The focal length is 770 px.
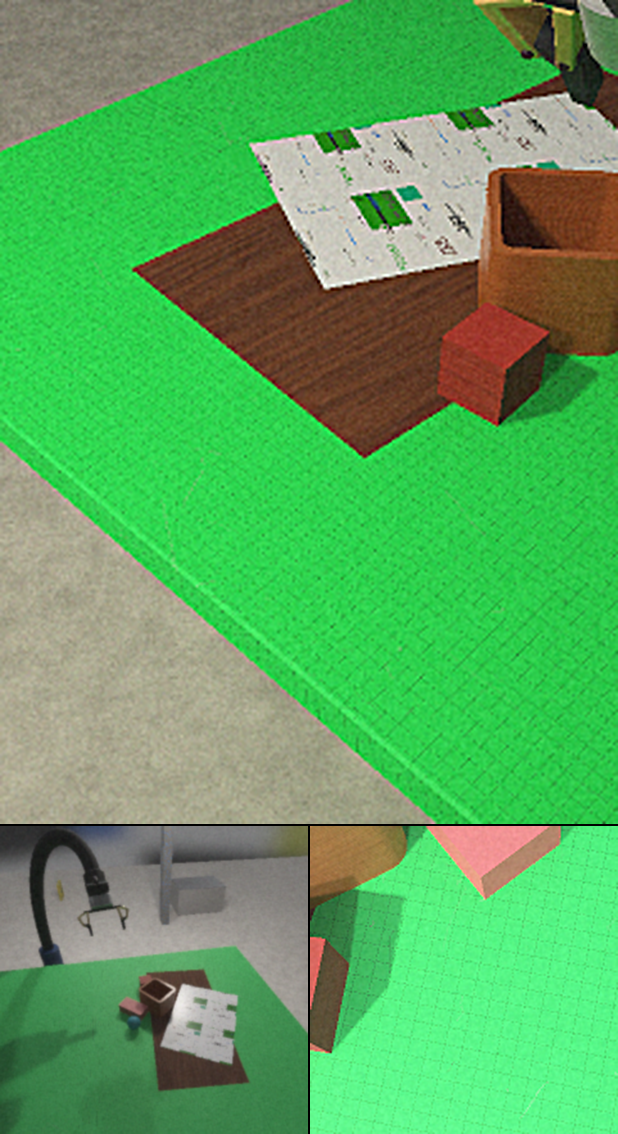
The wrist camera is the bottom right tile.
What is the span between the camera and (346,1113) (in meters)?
0.36

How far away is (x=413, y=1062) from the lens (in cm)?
36.4

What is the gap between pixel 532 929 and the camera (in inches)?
14.69

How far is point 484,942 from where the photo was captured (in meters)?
0.37
